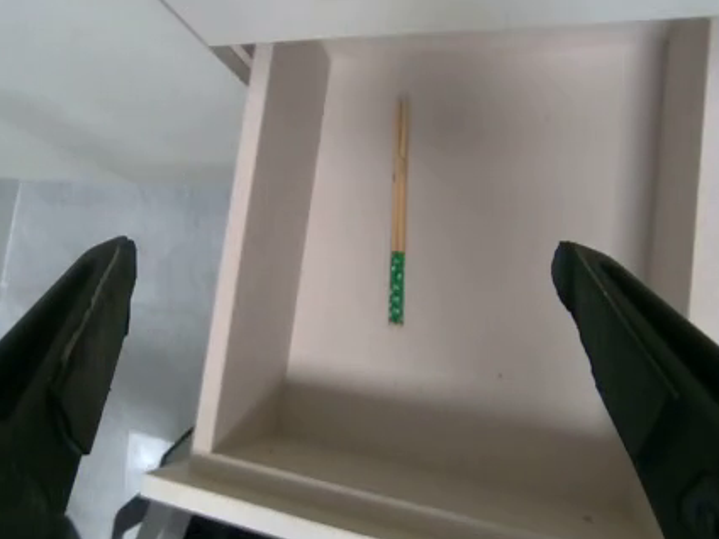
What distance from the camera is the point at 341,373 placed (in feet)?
1.856

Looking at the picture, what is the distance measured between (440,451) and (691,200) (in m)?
0.288

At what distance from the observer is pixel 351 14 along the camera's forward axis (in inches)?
14.52

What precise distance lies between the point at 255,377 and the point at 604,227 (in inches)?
13.56

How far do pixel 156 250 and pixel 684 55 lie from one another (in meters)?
0.935

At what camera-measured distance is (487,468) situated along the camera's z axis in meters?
0.506

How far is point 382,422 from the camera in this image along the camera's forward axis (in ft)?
1.776

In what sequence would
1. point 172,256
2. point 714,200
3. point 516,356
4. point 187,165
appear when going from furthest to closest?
point 172,256 > point 187,165 > point 516,356 > point 714,200

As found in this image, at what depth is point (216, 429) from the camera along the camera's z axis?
0.459 meters

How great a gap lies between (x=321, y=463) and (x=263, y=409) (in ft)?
0.277

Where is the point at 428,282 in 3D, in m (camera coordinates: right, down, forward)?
(0.067, 0.013, 0.566)

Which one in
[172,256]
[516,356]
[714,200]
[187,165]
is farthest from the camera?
[172,256]

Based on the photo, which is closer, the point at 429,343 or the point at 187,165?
the point at 429,343

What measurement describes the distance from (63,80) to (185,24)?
20.5 cm

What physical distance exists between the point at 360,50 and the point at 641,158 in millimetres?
281

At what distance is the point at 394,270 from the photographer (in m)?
0.568

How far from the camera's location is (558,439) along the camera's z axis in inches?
19.80

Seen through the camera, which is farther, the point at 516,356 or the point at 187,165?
the point at 187,165

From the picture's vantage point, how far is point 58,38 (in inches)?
17.36

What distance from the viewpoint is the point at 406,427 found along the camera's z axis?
21.07 inches

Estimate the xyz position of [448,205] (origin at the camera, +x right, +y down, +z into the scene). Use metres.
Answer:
(0.087, -0.063, 0.570)

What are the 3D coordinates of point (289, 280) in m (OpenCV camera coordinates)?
(-0.072, 0.012, 0.565)

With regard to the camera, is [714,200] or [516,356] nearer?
[714,200]
